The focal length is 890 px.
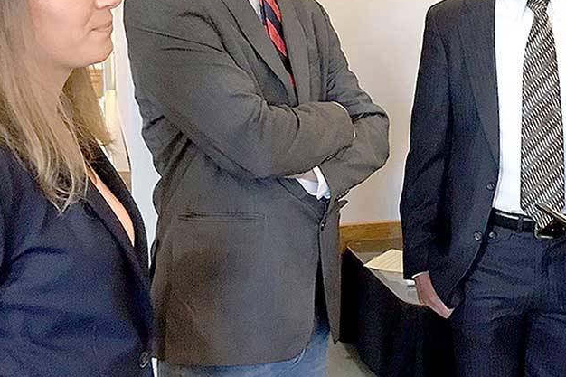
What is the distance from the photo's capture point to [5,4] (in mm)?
1023

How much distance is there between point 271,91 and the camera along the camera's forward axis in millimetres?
1579

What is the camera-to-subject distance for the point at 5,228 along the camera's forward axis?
99cm

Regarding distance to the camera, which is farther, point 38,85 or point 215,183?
point 215,183

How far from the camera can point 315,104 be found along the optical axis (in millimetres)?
1560

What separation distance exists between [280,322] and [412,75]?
1.48 m

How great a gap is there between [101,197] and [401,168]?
1.91 meters

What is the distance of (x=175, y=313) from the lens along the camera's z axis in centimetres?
156

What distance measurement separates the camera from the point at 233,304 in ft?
5.07

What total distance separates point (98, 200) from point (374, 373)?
4.87ft

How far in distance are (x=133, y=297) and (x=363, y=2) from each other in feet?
5.98

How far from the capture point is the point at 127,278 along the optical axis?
3.76ft

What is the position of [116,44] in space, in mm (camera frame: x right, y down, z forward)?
(-352, -307, 1961)

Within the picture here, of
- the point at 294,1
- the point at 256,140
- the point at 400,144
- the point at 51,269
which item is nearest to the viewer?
the point at 51,269

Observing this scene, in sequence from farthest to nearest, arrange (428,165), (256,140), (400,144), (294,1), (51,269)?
(400,144)
(428,165)
(294,1)
(256,140)
(51,269)

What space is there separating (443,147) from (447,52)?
217 mm

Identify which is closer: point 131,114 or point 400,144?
point 131,114

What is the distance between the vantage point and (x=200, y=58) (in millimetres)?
1467

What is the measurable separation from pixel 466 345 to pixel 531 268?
0.24m

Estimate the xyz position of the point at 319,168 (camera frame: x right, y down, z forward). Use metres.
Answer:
(0.06, -0.03, 1.56)

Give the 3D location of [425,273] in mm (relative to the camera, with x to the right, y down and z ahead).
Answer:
(333, 199, 2067)

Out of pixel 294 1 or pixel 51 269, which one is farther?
pixel 294 1

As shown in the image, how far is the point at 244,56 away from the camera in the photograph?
5.06ft
